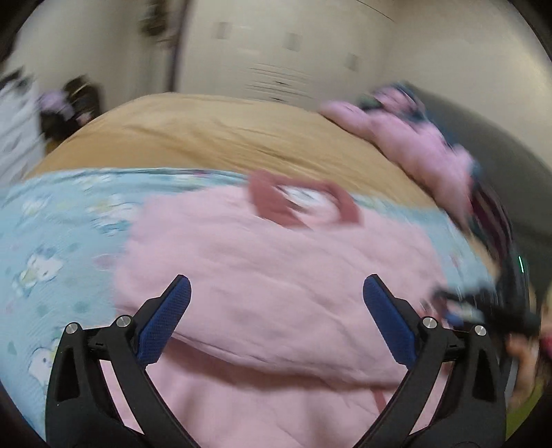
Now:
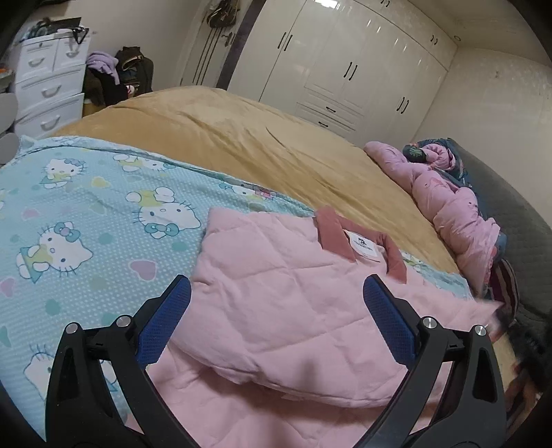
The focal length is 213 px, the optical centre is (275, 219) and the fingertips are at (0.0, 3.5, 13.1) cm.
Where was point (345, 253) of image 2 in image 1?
[277, 206]
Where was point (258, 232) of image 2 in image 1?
[184, 208]
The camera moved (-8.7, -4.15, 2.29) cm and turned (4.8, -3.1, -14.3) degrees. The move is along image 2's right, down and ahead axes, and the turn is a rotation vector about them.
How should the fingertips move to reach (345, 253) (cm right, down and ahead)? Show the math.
Same point in image 1: (277, 206)
Lens distortion: small
Without the rotation = (277, 206) rotated by (-4.8, 3.1, 14.3) degrees = (289, 226)
Shift in x = 289 − 345 = -56 px
Pixels from centre = 289 − 275 = 14 px
Depth = (focal length × move right − pixels from centre × move ahead) ÷ shift = (213 × (-8.7) − 14 × 2.29) ÷ (-56) = (-1853.1 − 32.06) ÷ (-56) = -1885.16 ÷ (-56) = 33.7 cm
Right of the camera ≈ 11.6 cm
Down from the camera ≈ 5.6 cm
Offset = (right, down, depth) − fingertips = (11.6, 5.6, 33.7) − (0.0, 3.5, 13.1) = (11.6, 2.1, 20.6) cm
Between the fingers? no
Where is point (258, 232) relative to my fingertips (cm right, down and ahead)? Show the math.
Same point in image 1: (184, 208)
Lens distortion: too large to triangulate
Depth by eye ≈ 25.9 cm
Right of the camera = (x − centre x) × depth ÷ focal length = (258 − 275) × 25.9 ÷ 213 = -2.1 cm
Down from the camera = (y − centre y) × depth ÷ focal length = (232 − 219) × 25.9 ÷ 213 = 1.6 cm
Offset = (right, down, depth) − fingertips = (-2.1, 1.6, 25.9) − (0.0, 3.5, 13.1) = (-2.1, -1.9, 12.8) cm
Between the fingers? no
